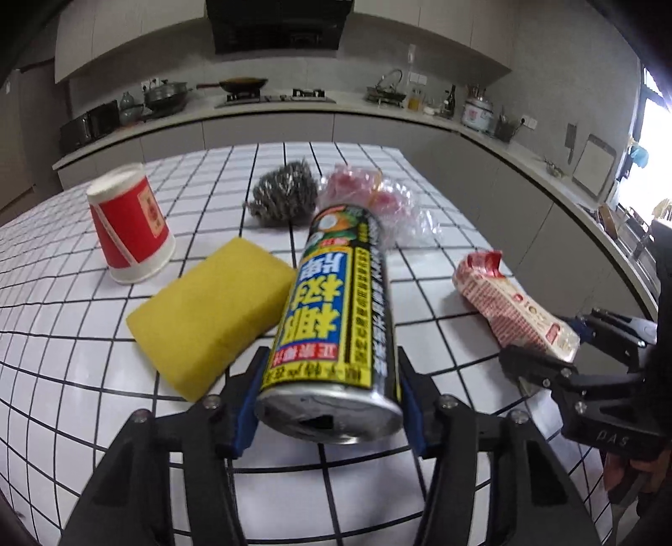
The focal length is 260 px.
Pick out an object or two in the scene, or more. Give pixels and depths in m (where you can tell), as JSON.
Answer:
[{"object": "upturned red paper cup", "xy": [130, 227], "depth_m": 0.147}, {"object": "steel wool ball", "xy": [284, 193], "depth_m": 0.201}, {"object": "checked table", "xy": [63, 336]}, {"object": "crumpled clear plastic bag", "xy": [378, 202]}, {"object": "yellow sponge", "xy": [210, 311], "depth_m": 0.131}]

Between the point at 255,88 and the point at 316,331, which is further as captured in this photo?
the point at 255,88

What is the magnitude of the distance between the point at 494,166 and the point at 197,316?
5.257 feet

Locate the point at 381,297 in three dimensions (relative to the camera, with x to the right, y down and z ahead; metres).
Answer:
(0.021, 0.004, 0.101)

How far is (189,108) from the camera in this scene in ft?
4.15

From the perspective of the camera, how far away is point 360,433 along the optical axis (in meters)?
0.08

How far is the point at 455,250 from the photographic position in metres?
0.23

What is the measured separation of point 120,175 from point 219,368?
16.5cm

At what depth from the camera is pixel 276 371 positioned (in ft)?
0.25

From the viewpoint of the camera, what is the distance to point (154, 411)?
107 millimetres

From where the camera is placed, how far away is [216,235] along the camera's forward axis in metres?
0.21

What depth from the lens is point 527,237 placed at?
3.314 ft

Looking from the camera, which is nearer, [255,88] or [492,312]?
[492,312]

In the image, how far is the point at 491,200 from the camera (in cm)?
122.5

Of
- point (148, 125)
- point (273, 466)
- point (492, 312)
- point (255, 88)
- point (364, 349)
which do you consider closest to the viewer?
point (364, 349)

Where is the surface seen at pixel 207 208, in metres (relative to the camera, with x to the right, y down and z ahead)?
(-0.129, -0.083, 0.244)

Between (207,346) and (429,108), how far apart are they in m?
2.08

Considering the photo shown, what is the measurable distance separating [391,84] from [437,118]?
0.47 metres
